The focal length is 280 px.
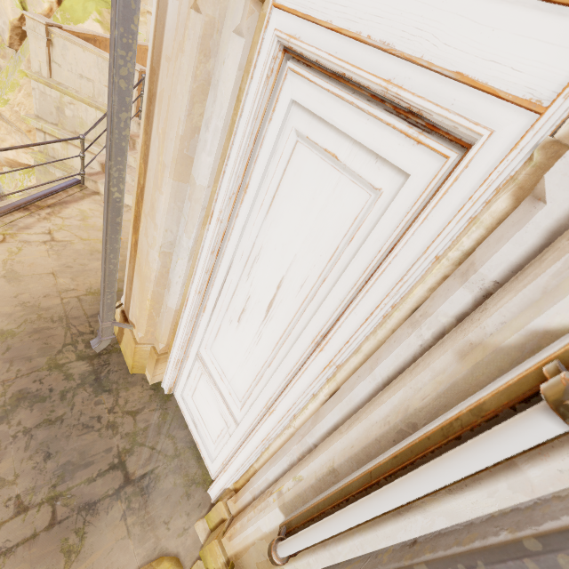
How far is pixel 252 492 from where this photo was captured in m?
2.17

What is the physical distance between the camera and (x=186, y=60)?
173cm

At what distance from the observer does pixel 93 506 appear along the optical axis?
8.51ft

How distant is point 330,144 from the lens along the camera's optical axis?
147 cm

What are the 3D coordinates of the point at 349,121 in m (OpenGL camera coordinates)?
(0.31, 0.77, -1.34)

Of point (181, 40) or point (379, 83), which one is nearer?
point (379, 83)

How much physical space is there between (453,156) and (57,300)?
478 cm

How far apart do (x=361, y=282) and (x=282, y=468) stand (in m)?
1.33

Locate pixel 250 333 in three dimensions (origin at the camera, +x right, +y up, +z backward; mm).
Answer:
(-274, -396, -2281)

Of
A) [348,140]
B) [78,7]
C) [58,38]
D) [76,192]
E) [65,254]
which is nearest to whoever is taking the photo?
[348,140]

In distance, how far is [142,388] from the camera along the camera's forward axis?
3.52m

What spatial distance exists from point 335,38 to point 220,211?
47.7 inches

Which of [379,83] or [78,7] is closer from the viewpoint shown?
[379,83]

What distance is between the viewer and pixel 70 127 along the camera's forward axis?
736 cm

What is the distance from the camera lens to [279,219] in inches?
73.0

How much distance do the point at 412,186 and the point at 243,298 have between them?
1.49m

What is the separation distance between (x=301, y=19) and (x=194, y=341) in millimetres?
2655

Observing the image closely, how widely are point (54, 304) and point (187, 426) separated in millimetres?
2460

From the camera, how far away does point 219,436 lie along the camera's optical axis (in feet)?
9.72

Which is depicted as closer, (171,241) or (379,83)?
(379,83)

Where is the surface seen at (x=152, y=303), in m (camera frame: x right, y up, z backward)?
(-1.36, -0.20, -2.94)

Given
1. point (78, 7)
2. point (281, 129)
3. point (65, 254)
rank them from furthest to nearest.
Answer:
point (78, 7) → point (65, 254) → point (281, 129)

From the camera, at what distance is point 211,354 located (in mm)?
2816
